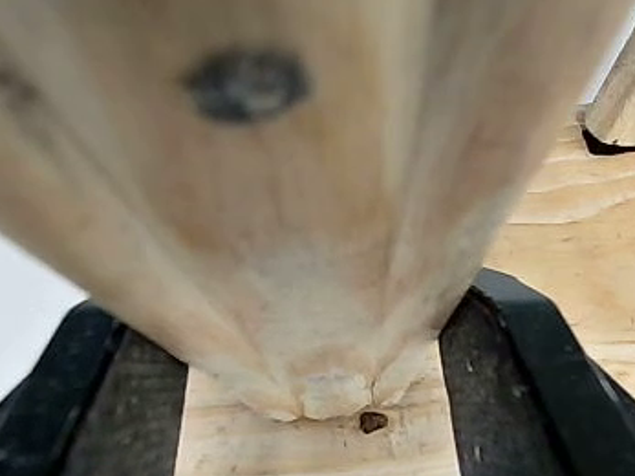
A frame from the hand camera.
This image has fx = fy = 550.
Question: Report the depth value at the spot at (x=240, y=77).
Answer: Maybe 4.2 centimetres.

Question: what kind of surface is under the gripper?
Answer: light, grainy wood

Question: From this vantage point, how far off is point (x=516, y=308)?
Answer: Approximately 7.0 centimetres.

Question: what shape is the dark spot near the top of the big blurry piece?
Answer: it's roughly oval.

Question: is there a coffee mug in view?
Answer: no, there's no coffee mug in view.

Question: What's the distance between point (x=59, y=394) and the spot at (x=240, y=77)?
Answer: Roughly 4.1 centimetres in a straight line.

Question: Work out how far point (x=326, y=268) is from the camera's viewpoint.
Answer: The depth is 6.0 centimetres.

